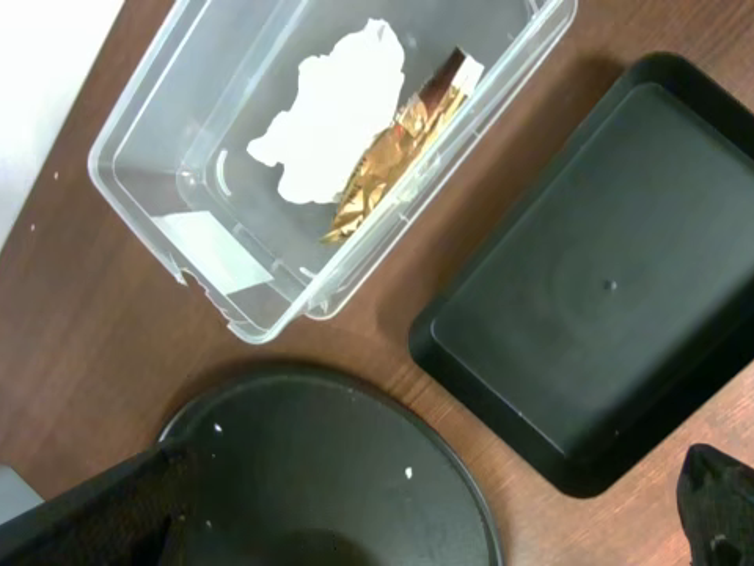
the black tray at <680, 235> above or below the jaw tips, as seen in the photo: above
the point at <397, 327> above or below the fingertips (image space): above
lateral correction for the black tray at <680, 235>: right
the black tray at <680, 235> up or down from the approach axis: down
